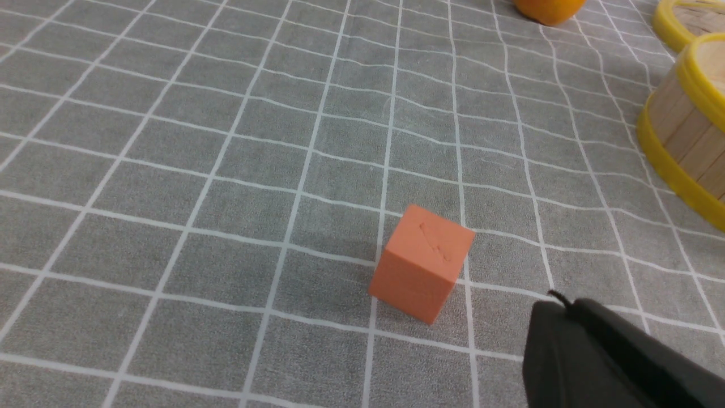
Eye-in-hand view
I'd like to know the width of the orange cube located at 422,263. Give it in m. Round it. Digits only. 0.03
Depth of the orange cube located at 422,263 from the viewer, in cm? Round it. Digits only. 22
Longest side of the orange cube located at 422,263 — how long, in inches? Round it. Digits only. 2
